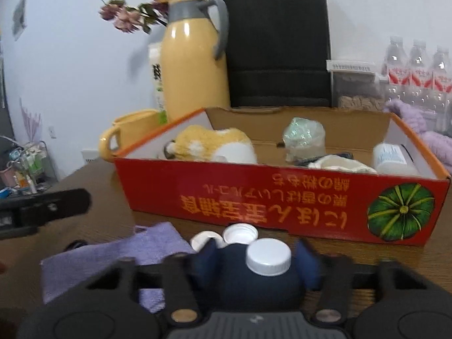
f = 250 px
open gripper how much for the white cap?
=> 0.9 inches.
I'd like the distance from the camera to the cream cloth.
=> 7.3 inches.
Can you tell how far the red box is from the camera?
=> 7.8 inches.
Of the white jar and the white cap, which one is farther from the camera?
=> The white jar.
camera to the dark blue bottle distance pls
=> 4.2 inches.
